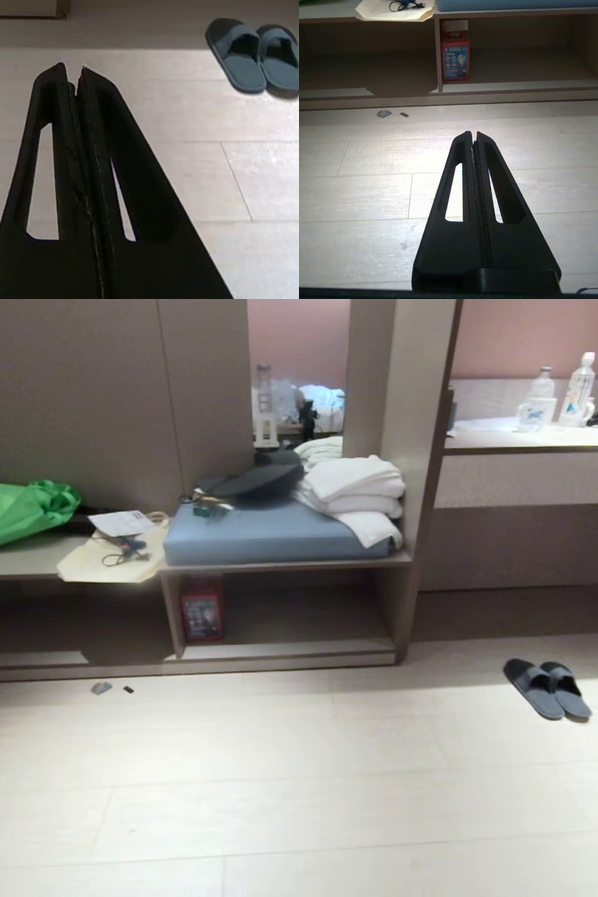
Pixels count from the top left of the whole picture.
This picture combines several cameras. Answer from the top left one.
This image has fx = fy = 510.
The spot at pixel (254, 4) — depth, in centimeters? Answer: 151.7 cm
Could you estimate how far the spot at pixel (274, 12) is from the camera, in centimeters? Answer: 149.8 cm
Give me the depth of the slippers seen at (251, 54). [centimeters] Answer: 130.6 cm
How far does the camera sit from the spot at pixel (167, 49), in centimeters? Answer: 129.9 cm
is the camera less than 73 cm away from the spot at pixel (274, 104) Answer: no
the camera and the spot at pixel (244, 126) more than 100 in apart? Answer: no
